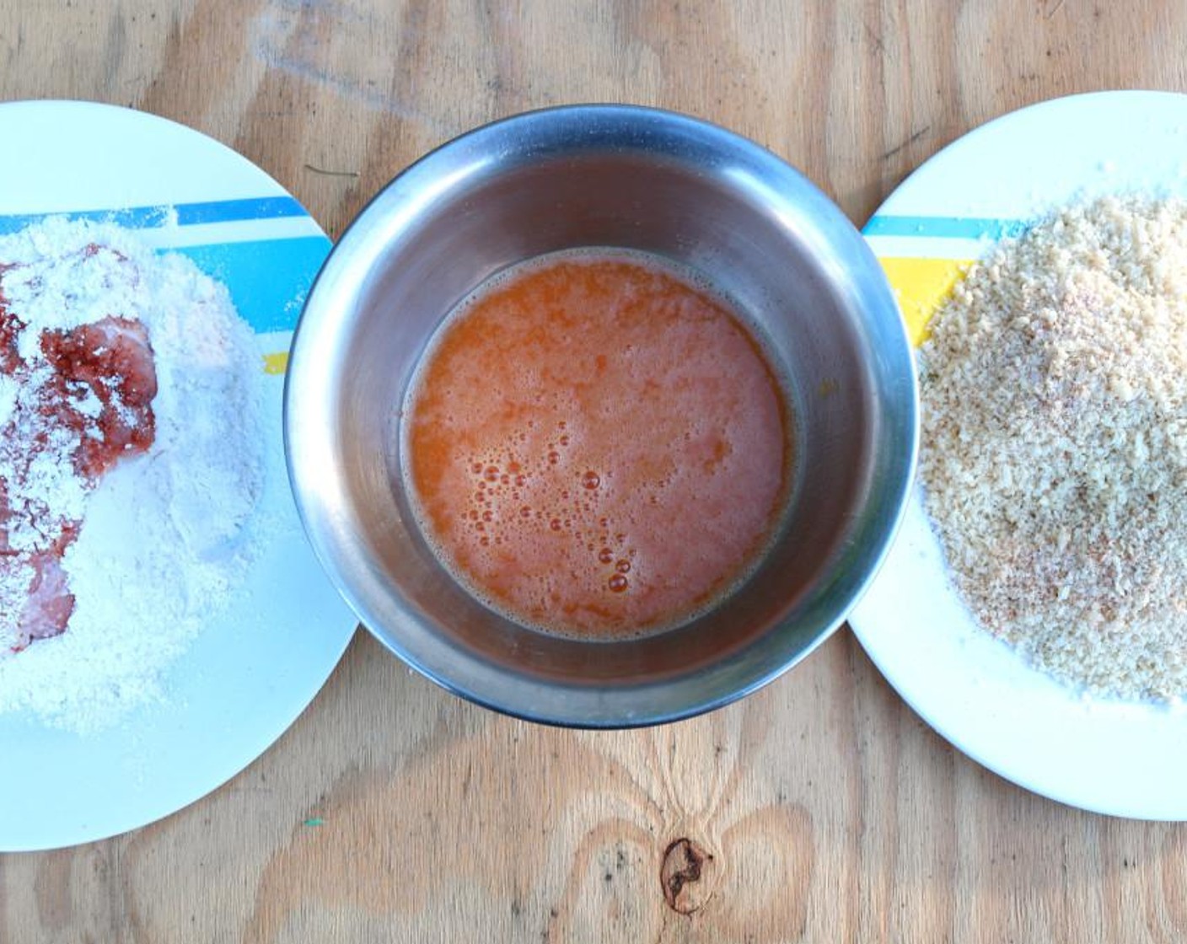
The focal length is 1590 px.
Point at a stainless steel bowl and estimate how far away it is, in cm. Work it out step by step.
Location: (627, 211)
Opposite edges: (290, 391), (912, 405)
Size in pixels = sqrt((912 - 290)^2 + (405 - 391)^2) = 622 px
Actual size ≈ 18.4 cm
Distance = focal length * actual size / size in pixels = 1590 * 18.4 / 622 = 47.0 cm
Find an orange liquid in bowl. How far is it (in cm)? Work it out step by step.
Location: (595, 446)
Opposite edges: (470, 299), (723, 595)
Size in pixels = sqrt((723 - 470)^2 + (595 - 299)^2) = 389 px
Actual size ≈ 12.6 cm
Distance = focal length * actual size / size in pixels = 1590 * 12.6 / 389 = 51.5 cm
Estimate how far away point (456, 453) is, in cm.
51.8
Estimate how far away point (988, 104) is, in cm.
55.6
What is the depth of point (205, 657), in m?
0.52
